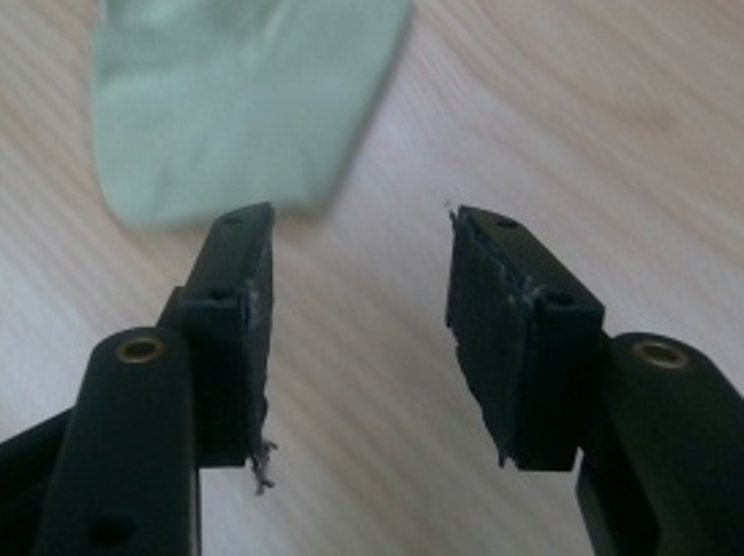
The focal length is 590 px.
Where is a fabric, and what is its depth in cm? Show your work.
Location: (246, 39)
Edges: (94, 64), (391, 64)
Size in the image = 391 - 94 = 297 px
Actual size: about 9.2 cm
Depth = focal length * actual size / size in the image = 590 * 9.2 / 297 = 18.3 cm
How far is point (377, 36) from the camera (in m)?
0.193
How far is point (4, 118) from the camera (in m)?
0.192
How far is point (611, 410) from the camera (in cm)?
6.6
